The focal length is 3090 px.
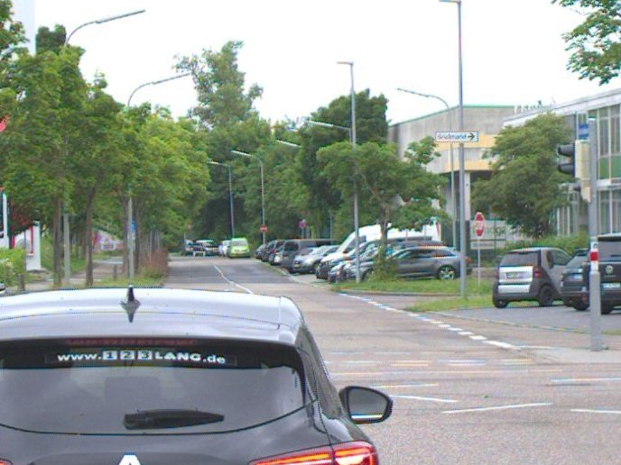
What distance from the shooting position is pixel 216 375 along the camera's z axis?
30.8 feet

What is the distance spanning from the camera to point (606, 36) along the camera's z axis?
58.1 m

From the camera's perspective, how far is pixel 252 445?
360 inches

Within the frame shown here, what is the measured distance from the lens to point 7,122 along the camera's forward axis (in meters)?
66.6

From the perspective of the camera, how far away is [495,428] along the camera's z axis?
2545cm
